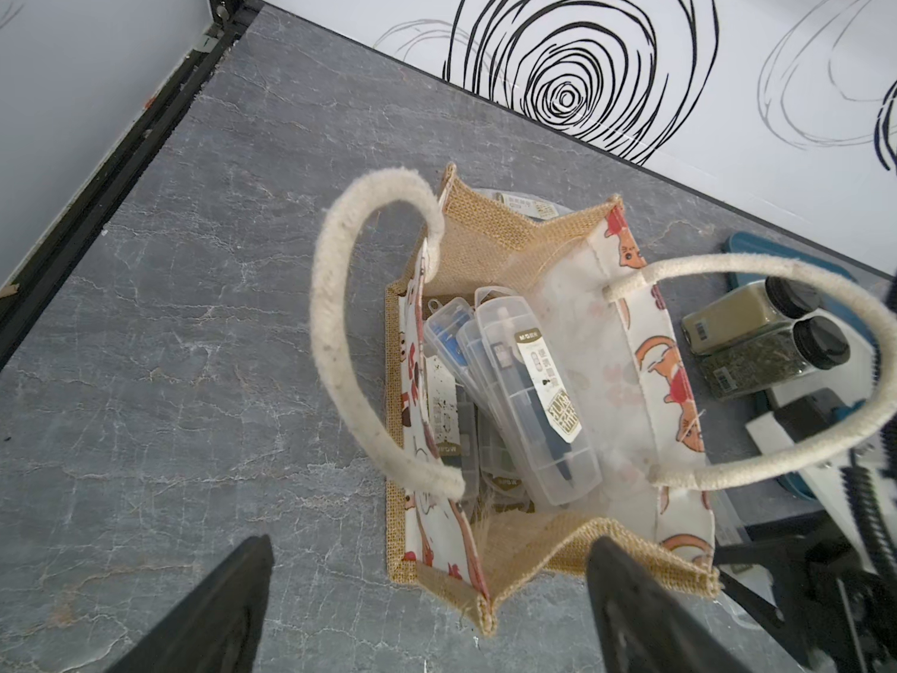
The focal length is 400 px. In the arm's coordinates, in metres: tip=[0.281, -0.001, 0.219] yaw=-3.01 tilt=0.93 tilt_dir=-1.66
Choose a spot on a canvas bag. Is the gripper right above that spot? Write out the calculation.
Canvas bag: pixel (573, 254)
Where the gripper would land: (345, 531)
Error right in the image ≈ 0.135 m
Error up in the image ≈ 0.168 m
Image right, in the arm's axes = (cos(yaw), sin(yaw)) = (cos(-3.01), sin(-3.01)) = (-0.991, -0.131)
Image up, in the arm's axes = (-sin(yaw), cos(yaw)) = (0.131, -0.991)
Move = error right × image right + error up × image up = 0.135 × (-0.991, -0.131) + 0.168 × (0.131, -0.991) = (-0.112, -0.184) m
Goal = tip + move = (0.281, -0.001) + (-0.112, -0.184) = (0.169, -0.185) m
Length of the move = √((-0.112)² + (-0.184)²) = 0.215 m
Lined up (within 0.02 m)? 0.215 ≥ 0.02, so no
